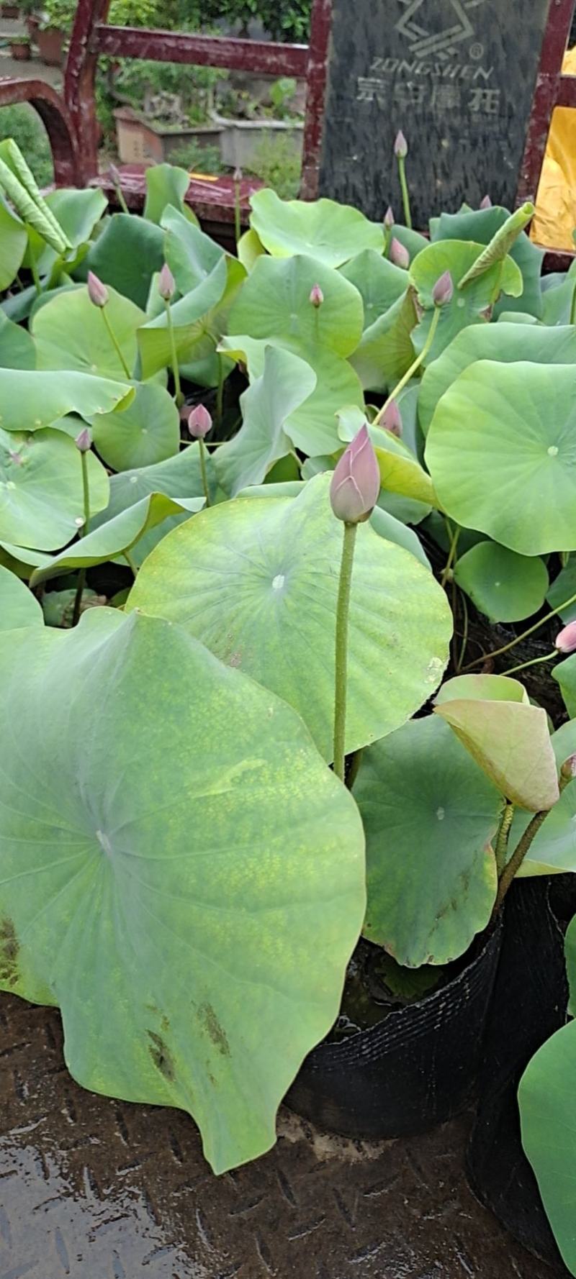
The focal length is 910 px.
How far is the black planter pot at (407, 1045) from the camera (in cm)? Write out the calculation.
Opposite edges: (287, 1104), (498, 960)
Physical size ≈ 24.5 cm
Size in pixels = √((498 − 287)² + (1104 − 960)²) = 255 px
Depth = focal length × physical size ÷ size in pixels = 910 × 24.5 ÷ 255 = 87.4 cm
